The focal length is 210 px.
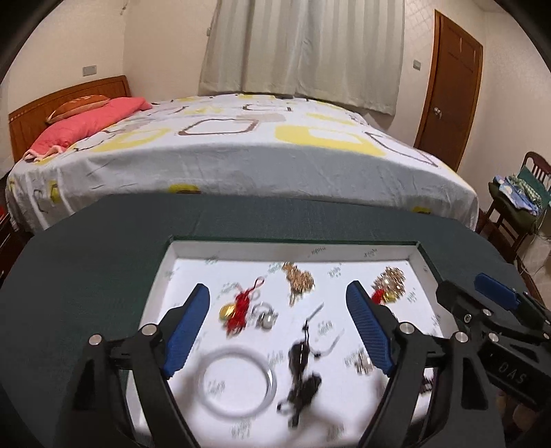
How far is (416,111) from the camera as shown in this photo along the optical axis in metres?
1.470

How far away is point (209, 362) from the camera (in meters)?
0.154

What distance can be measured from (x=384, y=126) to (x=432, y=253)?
1798mm

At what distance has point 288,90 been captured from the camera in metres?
1.392

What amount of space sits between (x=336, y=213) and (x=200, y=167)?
29.1cm

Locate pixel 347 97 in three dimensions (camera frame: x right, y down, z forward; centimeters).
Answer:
(56.1, -108.4, 138.8)

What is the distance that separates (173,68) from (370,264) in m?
2.068

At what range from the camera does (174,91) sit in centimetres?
141.1

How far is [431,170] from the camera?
16.50 inches

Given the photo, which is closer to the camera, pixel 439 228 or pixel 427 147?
pixel 439 228

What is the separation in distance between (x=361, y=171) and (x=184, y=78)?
71.86 inches

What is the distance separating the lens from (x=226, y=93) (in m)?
1.434

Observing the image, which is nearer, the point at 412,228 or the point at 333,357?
the point at 333,357

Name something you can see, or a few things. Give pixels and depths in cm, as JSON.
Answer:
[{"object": "white box", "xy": [241, 249], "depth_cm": 24.1}]

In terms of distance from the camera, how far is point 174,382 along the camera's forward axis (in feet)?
0.438

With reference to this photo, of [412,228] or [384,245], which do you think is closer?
[384,245]

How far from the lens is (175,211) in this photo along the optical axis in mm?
348

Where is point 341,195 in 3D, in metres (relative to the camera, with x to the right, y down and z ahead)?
(0.133, -0.075, 0.428)
